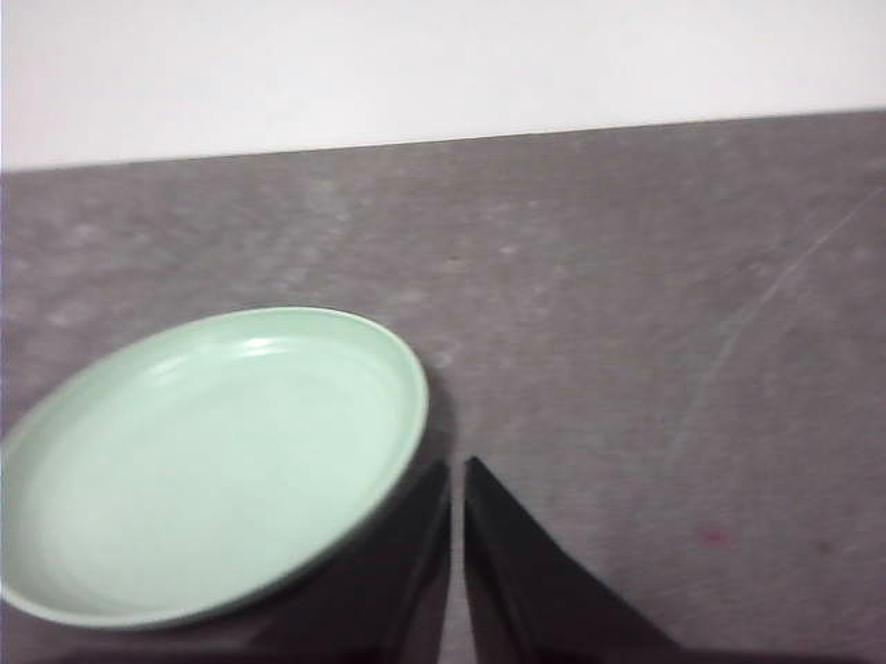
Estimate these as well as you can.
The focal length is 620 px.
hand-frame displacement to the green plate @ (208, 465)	0.120 m to the left, 0.100 m down and 0.157 m forward
